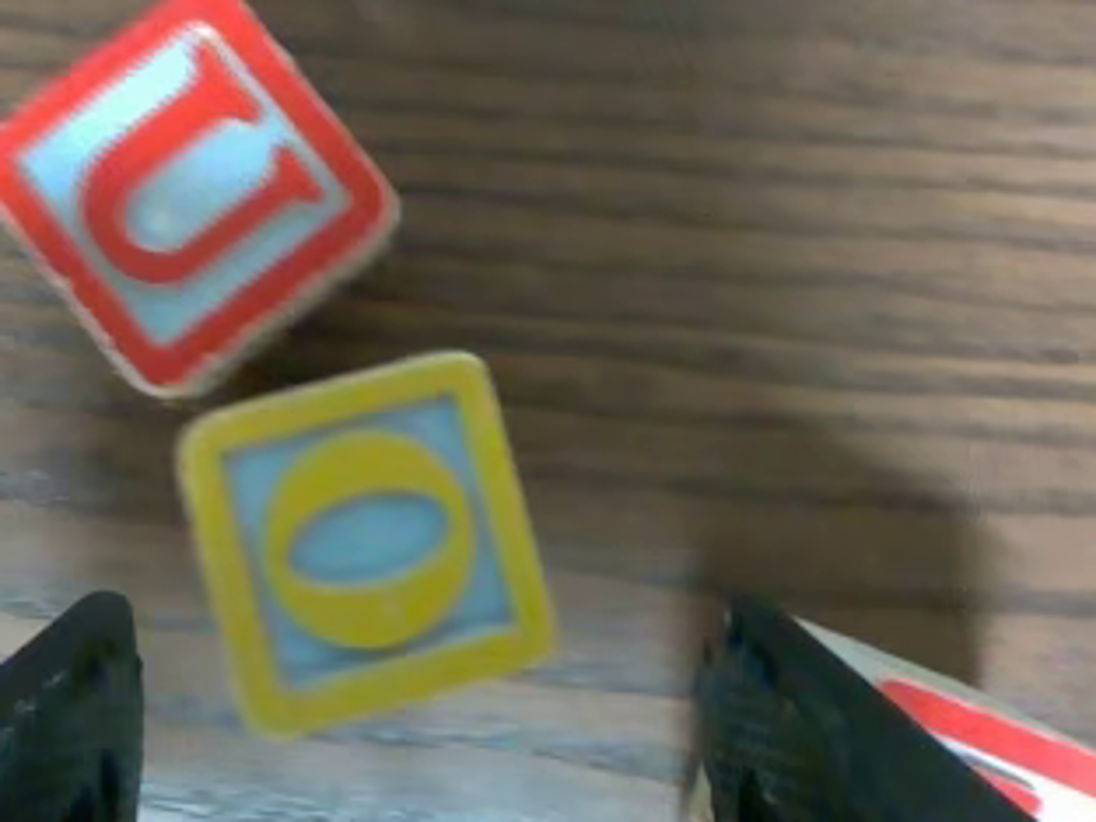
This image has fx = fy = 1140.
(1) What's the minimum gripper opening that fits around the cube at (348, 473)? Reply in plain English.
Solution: The real-world width of the cube at (348, 473) is close to 3.0 centimeters.
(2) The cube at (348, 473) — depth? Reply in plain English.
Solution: The distance between the lens and the cube at (348, 473) is 10.4 centimeters.
